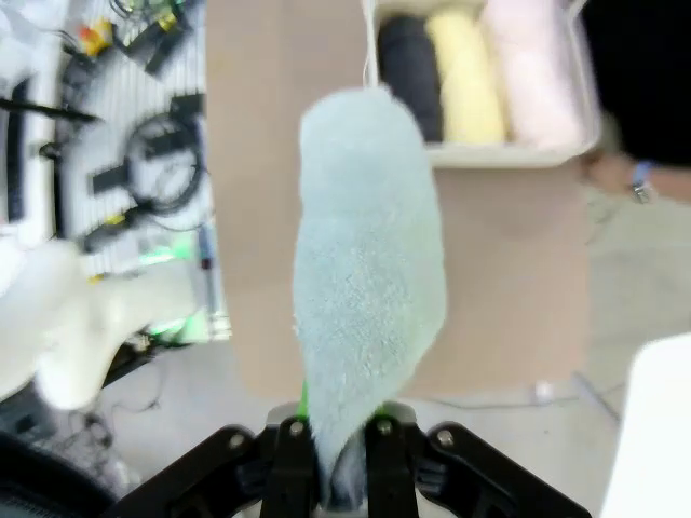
What's the difference between how far the spot at pixel (125, 360) is and how far the spot at pixel (89, 366) is from the camera? Answer in a sentence. Answer: The front-to-back separation from the spot at pixel (89, 366) back to the spot at pixel (125, 360) is 38.7 inches.
Say the depth of the spot at pixel (168, 98). Answer in a sentence. Answer: The spot at pixel (168, 98) sits 30.4 inches from the camera.
I'm wondering how far the spot at pixel (89, 366) is from the spot at pixel (76, 352). Answer in a sentence. Answer: In the real scene, the spot at pixel (76, 352) and the spot at pixel (89, 366) are separated by 1.4 inches, point to point.
